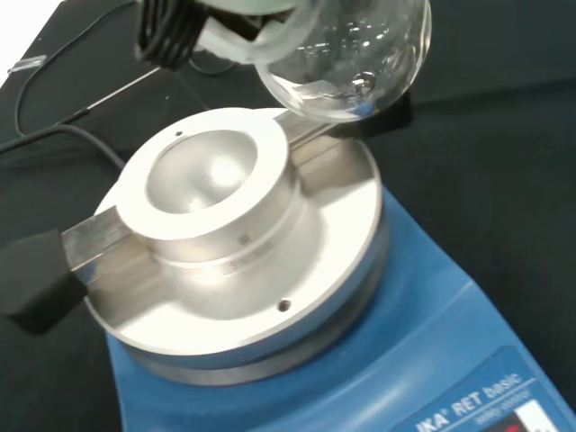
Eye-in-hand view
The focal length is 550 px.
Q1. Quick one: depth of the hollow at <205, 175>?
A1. 0.253 m

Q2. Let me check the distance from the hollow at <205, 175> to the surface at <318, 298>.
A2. 0.083 m

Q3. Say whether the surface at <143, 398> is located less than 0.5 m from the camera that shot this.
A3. Yep

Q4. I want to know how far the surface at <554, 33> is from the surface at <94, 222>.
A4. 0.358 m

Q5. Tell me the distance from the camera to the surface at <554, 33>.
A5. 0.412 m

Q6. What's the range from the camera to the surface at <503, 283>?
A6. 0.292 m

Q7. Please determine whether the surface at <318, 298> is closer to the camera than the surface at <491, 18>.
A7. Yep

